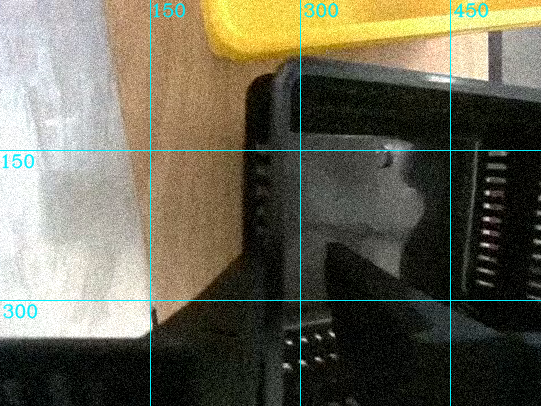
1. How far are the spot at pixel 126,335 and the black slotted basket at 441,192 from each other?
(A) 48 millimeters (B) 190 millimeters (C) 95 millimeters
B
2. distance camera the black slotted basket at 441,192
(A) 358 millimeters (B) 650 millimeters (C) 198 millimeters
C
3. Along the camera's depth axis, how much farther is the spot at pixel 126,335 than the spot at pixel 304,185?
31 millimeters
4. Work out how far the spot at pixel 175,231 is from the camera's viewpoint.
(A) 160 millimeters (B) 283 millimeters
A
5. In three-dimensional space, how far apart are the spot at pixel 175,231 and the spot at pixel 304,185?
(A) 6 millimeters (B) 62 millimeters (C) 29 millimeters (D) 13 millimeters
B
